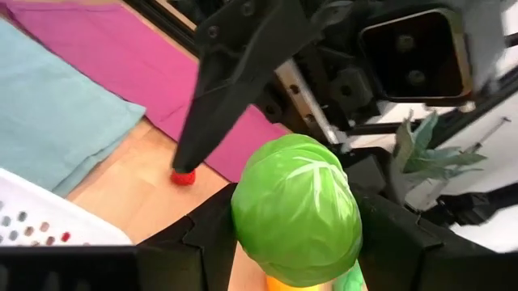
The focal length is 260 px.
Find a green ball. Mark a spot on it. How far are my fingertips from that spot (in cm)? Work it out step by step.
Where the fingertips would meet: at (285, 193), depth ≈ 11.0 cm
Green ball: at (295, 213), depth ≈ 7.3 cm
Forward = object depth - fingertip depth = 7.3 - 11.0 = -3.7 cm
Right of the fingertips ≈ 0.0 cm
Down from the fingertips ≈ -0.1 cm
Straight-line distance = sqrt(forward^2 + right^2 + down^2) = sqrt((-3.7)^2 + 0.0^2 + (-0.1)^2) = 3.7 cm
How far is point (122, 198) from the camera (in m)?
0.243
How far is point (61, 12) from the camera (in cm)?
35.9
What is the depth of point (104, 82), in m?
0.324
